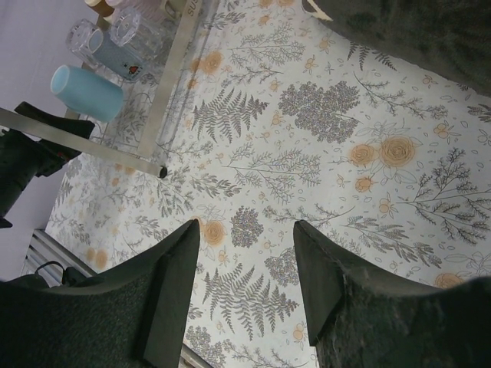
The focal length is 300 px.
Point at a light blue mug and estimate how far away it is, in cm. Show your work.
Pixel: (87, 93)
Edge pixels: (77, 111), (96, 74)
Apparent size = sqrt((96 - 77)^2 + (111 - 74)^2) = 42 px
True size ≈ 7.7 cm
Distance from the camera = focal length * true size / apparent size = 300 * 7.7 / 42 = 55.0 cm
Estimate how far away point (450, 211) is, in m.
0.33
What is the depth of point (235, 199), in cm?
47.2
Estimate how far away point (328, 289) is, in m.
0.09
